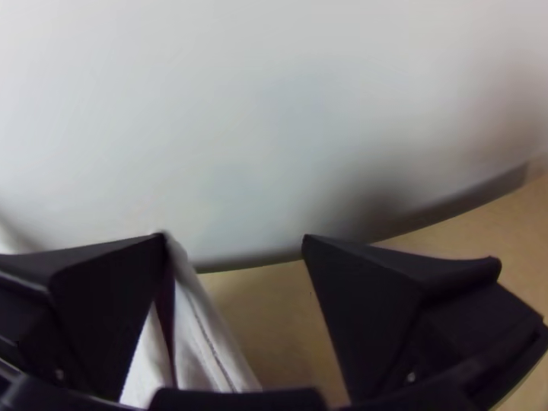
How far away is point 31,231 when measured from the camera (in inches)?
10.21

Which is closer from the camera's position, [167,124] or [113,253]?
[113,253]

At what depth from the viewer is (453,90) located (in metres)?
0.167

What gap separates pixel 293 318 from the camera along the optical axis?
0.636 ft

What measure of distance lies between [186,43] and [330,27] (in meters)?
0.095

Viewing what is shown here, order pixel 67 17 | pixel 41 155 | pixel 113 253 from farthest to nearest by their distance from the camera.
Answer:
pixel 41 155
pixel 67 17
pixel 113 253

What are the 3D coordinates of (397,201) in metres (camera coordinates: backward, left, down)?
(-0.242, -0.124, -0.001)

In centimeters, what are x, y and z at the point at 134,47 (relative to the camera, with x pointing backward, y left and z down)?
(-13.2, 9.1, -10.4)

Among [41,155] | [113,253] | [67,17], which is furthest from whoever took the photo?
[41,155]

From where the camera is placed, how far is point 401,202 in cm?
24.4

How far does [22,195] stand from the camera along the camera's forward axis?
0.213m

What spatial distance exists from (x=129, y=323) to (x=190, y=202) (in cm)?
16.6

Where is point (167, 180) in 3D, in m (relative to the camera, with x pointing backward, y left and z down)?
(-0.213, 0.092, -0.020)

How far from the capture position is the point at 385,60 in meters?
0.152

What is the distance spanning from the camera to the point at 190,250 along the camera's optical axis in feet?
0.910

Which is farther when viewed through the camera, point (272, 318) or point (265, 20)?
point (272, 318)

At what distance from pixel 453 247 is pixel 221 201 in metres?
0.212

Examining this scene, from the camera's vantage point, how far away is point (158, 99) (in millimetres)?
161

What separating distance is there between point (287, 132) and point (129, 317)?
159 millimetres

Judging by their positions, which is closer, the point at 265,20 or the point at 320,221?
the point at 265,20

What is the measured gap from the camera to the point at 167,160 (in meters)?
0.198

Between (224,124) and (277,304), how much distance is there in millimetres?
148

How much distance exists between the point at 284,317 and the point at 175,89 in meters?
0.190
